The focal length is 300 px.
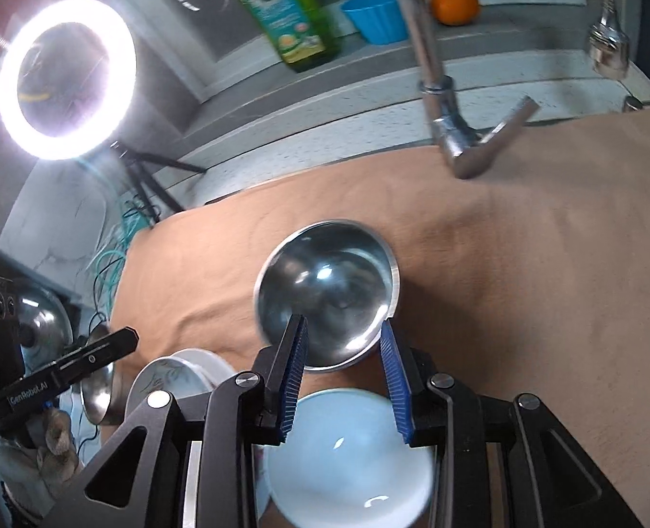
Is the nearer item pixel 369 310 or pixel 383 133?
pixel 369 310

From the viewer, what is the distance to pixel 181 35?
0.38 meters

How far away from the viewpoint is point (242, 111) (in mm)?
422

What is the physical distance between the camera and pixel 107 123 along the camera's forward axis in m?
0.31

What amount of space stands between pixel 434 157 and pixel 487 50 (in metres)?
0.21

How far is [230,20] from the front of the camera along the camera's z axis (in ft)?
1.19

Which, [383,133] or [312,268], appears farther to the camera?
[383,133]

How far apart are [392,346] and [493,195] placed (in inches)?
7.39

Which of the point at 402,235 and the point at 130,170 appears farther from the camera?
the point at 130,170

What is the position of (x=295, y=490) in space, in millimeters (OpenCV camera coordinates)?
(-21, 150, 154)

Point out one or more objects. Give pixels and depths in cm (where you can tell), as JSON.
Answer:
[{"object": "white plate", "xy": [350, 468]}, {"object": "steel bowl", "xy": [326, 291], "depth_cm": 22.9}, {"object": "cloth-covered worktop", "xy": [556, 281], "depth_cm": 17.1}]

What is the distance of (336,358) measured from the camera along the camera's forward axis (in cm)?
20.2

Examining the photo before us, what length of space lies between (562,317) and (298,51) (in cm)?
43.1

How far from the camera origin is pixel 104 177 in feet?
1.88

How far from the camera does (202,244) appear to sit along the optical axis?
376mm

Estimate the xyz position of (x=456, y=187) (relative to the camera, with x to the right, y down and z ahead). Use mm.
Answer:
(116, -68, 239)

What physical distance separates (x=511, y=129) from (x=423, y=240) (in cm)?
12.0

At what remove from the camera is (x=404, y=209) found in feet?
0.84
